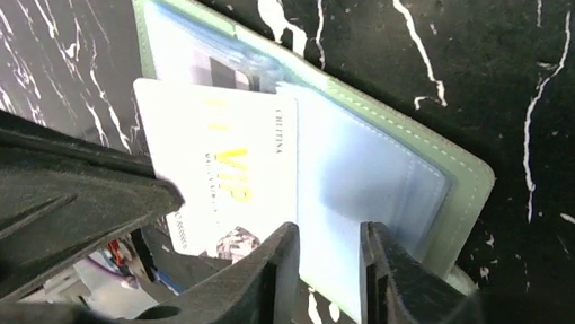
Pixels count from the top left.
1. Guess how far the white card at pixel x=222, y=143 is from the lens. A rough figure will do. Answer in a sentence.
Seen from the camera, the white card at pixel x=222, y=143 lies at a depth of 16 centimeters.
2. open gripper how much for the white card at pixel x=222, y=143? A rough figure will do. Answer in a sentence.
The width of the white card at pixel x=222, y=143 is 5 centimeters.
